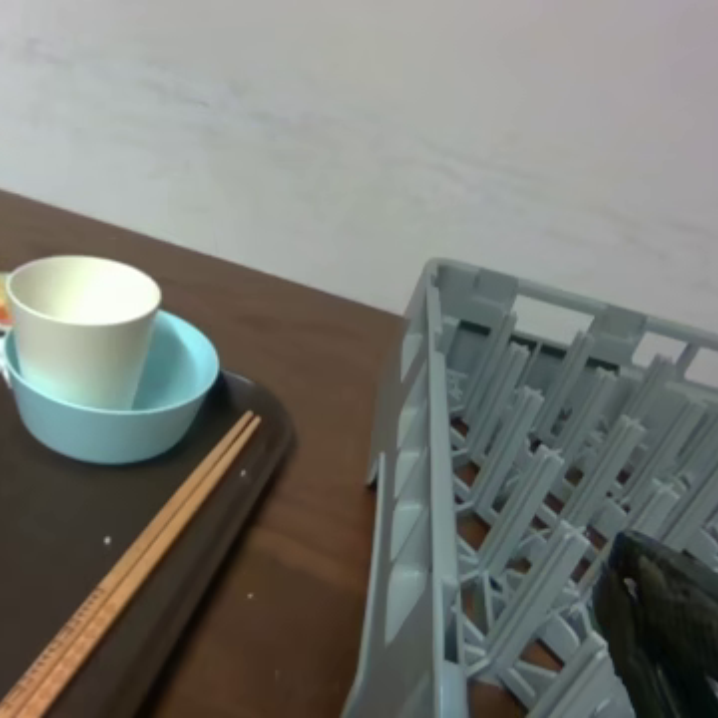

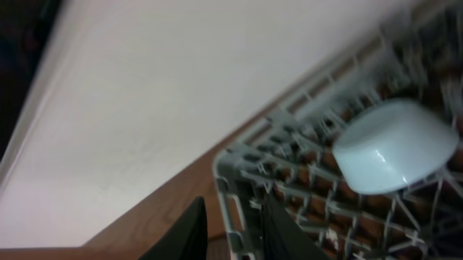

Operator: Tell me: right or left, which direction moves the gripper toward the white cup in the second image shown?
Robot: right
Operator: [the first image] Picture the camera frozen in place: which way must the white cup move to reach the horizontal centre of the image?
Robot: right
